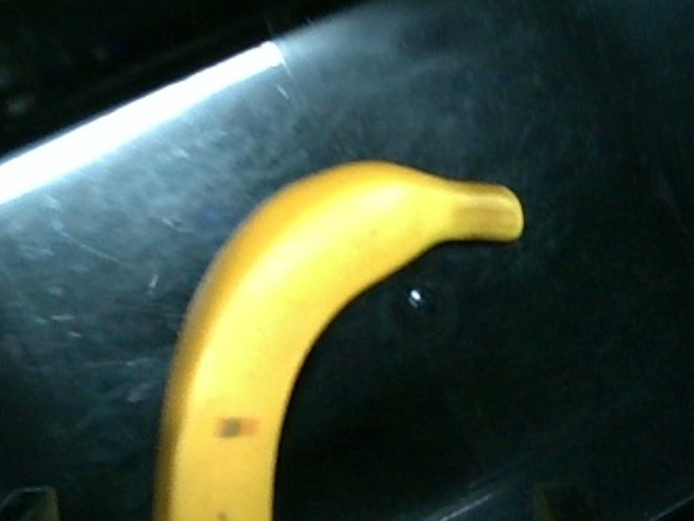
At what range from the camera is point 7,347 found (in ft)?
0.840

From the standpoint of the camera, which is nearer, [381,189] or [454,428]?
[381,189]

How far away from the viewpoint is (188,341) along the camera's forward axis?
0.238m

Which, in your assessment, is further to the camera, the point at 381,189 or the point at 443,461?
the point at 443,461

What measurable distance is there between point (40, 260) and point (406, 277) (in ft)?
0.388

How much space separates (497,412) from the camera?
283mm

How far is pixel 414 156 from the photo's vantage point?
0.887 ft

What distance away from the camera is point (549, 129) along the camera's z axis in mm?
277

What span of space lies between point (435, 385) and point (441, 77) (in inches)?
4.12

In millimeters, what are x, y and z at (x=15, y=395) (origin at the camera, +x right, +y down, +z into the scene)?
(-105, 42, 258)

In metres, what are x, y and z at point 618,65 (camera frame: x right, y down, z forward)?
(0.096, -0.069, 0.278)

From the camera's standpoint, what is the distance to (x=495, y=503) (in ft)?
0.939

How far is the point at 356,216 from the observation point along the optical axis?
236 millimetres

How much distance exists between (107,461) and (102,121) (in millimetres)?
109

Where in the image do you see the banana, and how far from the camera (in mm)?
(252, 399), 231 mm

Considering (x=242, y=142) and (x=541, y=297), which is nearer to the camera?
(x=242, y=142)

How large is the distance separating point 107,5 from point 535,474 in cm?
20.8

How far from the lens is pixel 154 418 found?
0.266m
